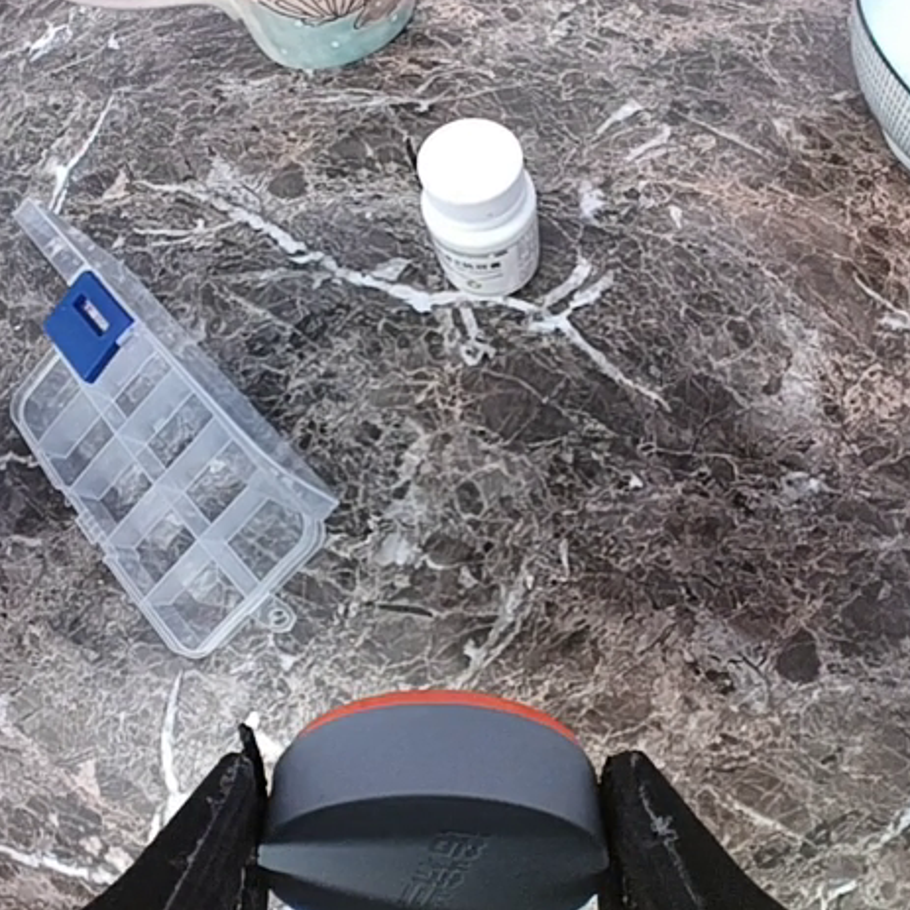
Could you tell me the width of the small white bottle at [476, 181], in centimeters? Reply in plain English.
The span of the small white bottle at [476, 181] from edge to edge is 3.3 centimeters.
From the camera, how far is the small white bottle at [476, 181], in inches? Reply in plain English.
From the lens, the small white bottle at [476, 181] is about 6.5 inches away.
